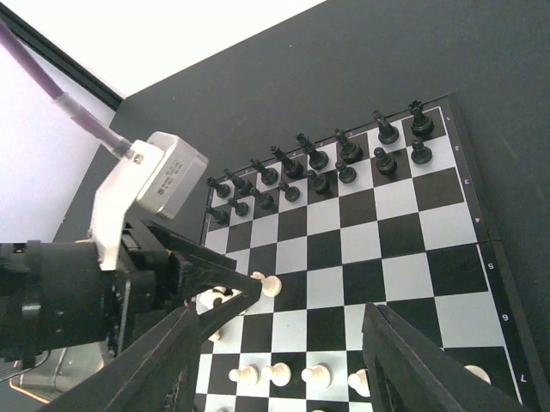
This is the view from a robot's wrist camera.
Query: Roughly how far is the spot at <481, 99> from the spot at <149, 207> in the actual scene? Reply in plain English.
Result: Roughly 28 centimetres in a straight line.
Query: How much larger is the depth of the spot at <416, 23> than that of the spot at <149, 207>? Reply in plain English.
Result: Close to 20 centimetres.
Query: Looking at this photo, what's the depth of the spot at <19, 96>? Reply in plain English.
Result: Approximately 70 centimetres.
